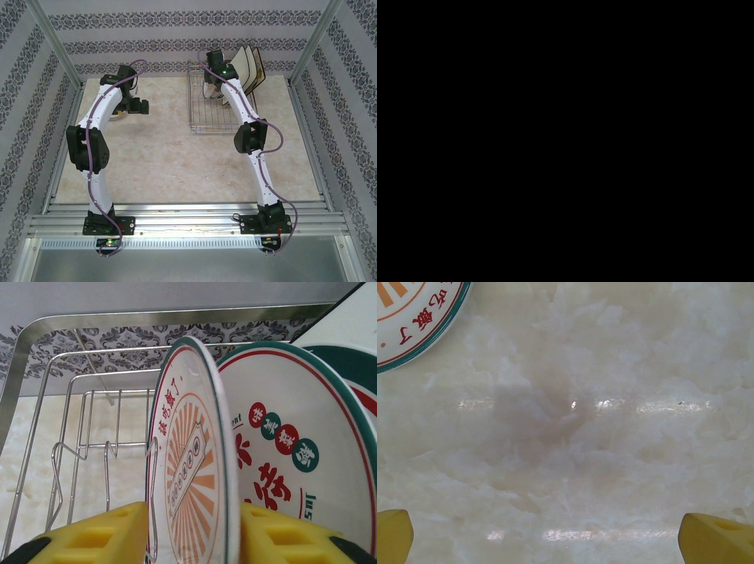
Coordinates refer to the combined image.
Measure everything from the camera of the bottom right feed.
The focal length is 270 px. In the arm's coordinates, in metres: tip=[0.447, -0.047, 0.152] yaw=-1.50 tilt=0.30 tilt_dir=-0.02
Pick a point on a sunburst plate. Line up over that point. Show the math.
Sunburst plate: at (390, 316)
Where the gripper would land: (541, 442)
Error right in the image ≈ -0.112 m
Error up in the image ≈ 0.099 m
Image right, in the arm's axes = (cos(yaw), sin(yaw)) = (cos(-1.50), sin(-1.50)) = (0.071, -0.997)
Image up, in the arm's axes = (-sin(yaw), cos(yaw)) = (0.997, 0.071)
Move = error right × image right + error up × image up = -0.112 × (0.071, -0.997) + 0.099 × (0.997, 0.071) = (0.091, 0.119) m
New position = tip + move = (0.447, -0.047) + (0.091, 0.119) = (0.538, 0.072) m
Length of the move = √(0.091² + 0.119²) = 0.150 m
Lined up to begin with (within 0.02 m)? 0.150 ≥ 0.02, so no
